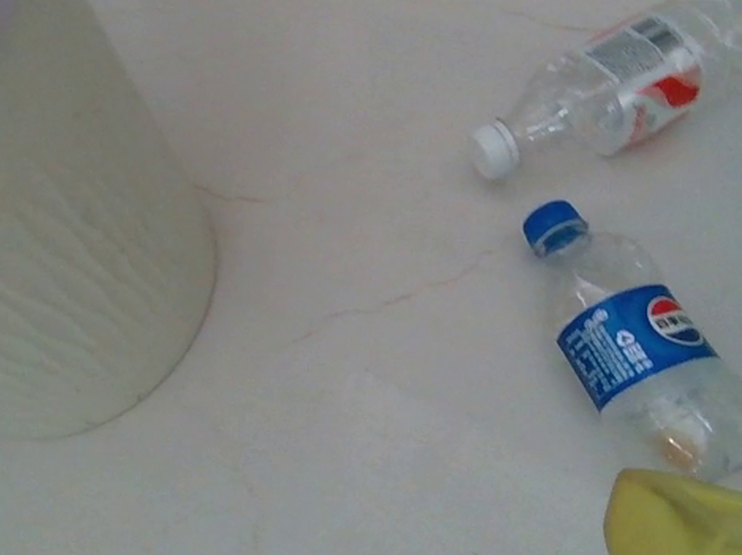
If someone wants the gripper to back off from the blue-capped bottle at 657,381, which way, right or left, should they move it in the camera's view?
left
Assuming x increases rightward, does the blue-capped bottle at 657,381 have a smaller x-coordinate than the image's centre pixel?
no
Which direction, right or left, do you sweep the blue Pepsi label at 635,334 to get it farther from the gripper, as the camera sees it?
right
